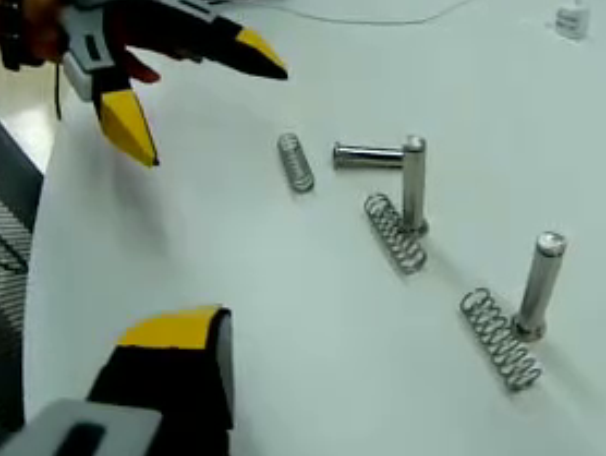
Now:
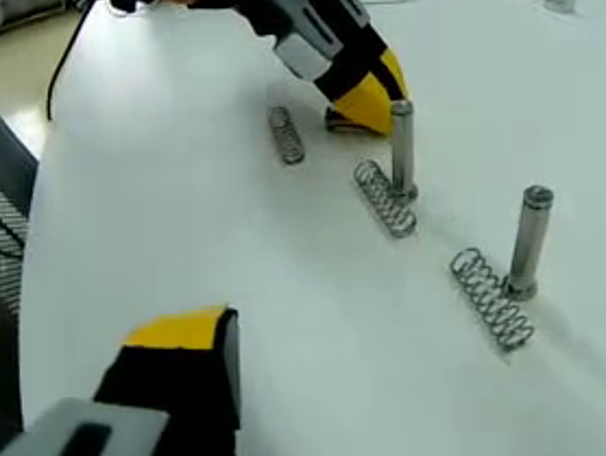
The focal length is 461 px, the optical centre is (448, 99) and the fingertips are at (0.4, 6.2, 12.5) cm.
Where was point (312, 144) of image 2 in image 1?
[322, 172]
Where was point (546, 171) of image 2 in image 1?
[556, 206]
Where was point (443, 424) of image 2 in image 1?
out of view
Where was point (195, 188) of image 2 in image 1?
[203, 212]
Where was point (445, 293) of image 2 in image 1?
[454, 332]
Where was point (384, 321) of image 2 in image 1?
[393, 359]
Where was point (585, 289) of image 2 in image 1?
[592, 329]
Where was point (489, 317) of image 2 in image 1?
[497, 357]
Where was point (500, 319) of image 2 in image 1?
[508, 360]
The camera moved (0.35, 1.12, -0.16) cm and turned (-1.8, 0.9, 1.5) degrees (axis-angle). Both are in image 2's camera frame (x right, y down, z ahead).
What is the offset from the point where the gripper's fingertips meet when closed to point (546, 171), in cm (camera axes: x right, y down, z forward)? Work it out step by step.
In image 1: (556, 206)
Lens distortion: too large to triangulate
Estimated depth ≈ 27.9 cm
Right of the camera ≈ 6.0 cm
Down from the camera ≈ 4.5 cm
From the fingertips = (right, down, depth) - fingertips = (6.0, 4.5, 27.9) - (0.4, 6.2, 12.5) = (5.6, -1.7, 15.4) cm
Would closing now pinch that exact spot? no
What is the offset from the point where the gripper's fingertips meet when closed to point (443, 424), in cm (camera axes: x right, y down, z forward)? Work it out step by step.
In image 1: out of view, so can't triangulate
Estimated depth ≈ 13.6 cm
Right of the camera ≈ -0.2 cm
Down from the camera ≈ 11.7 cm
From the fingertips = (right, down, depth) - fingertips = (-0.2, 11.7, 13.6) - (0.4, 6.2, 12.5) = (-0.6, 5.5, 1.1) cm
Would closing now pinch that exact spot? no
